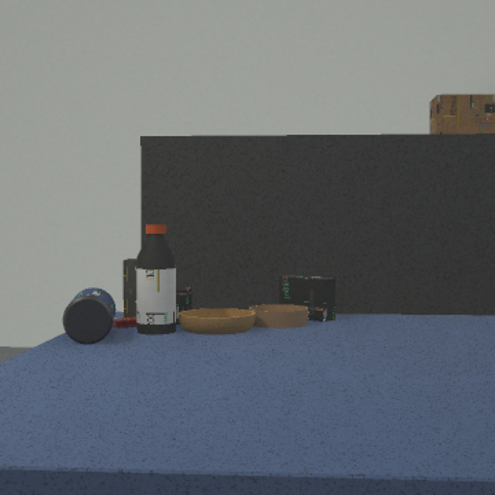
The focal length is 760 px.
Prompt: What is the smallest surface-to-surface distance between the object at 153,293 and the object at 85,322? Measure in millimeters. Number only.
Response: 31

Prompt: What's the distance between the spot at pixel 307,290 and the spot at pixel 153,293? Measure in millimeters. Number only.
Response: 280

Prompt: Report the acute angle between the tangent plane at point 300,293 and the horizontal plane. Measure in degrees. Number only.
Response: 90

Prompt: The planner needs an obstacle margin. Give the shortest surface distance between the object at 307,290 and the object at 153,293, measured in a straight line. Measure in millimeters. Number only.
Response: 223

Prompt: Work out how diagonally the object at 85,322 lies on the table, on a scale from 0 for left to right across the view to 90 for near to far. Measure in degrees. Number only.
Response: 82

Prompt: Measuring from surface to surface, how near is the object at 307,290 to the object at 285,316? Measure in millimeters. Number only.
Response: 19

